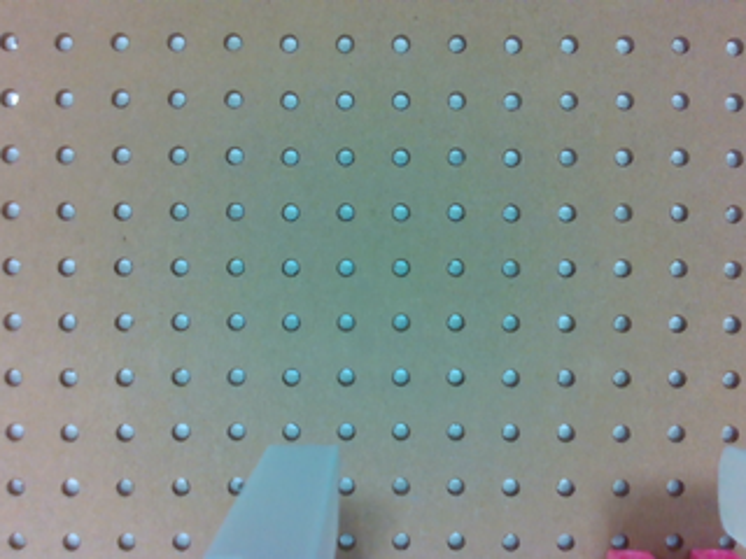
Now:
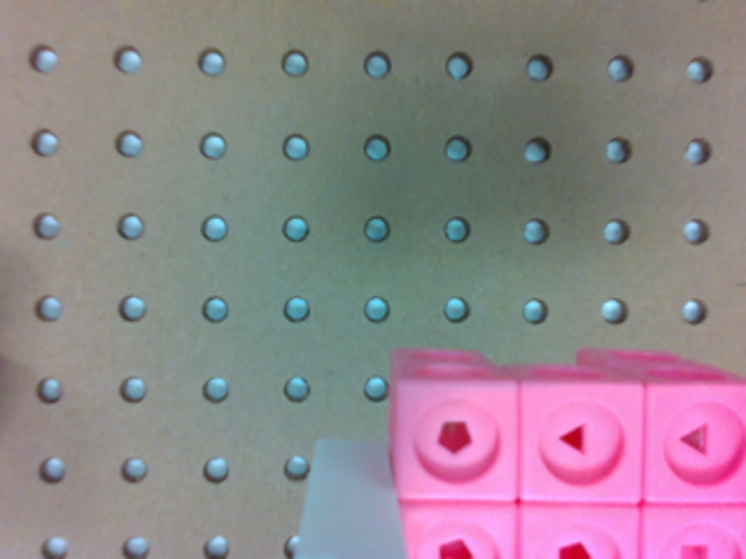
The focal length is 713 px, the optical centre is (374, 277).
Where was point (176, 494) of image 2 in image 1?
out of view
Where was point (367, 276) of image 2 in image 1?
[615, 520]
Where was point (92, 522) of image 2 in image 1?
out of view
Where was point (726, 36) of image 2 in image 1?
out of view
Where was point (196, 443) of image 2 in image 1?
out of view
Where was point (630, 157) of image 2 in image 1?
out of view
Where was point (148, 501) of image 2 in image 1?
out of view
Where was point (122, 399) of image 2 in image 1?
out of view
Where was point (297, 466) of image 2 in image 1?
out of view
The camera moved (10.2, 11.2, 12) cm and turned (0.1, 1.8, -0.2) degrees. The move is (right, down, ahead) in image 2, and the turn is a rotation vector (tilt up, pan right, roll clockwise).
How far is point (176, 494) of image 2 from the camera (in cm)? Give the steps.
In image 1: out of view, so can't triangulate
Depth ≈ 21.3 cm
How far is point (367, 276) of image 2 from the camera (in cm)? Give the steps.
In image 1: (615, 520)
Lens distortion: small
Corrected for the turn = (615, 520) rotated by (-0.1, -1.8, 0.2) degrees = (590, 520)
Disparity in y = 520 - 276 = 244 px
Pixels from centre = 520 - 277 = 243 px
Depth = (focal length × move down - pixels from centre × move ahead) / disparity = (713 × 11.2 - 243 × 12) / 244 = (7985.6 - 2916) / 244 = 5069.6 / 244 = 20.8 cm
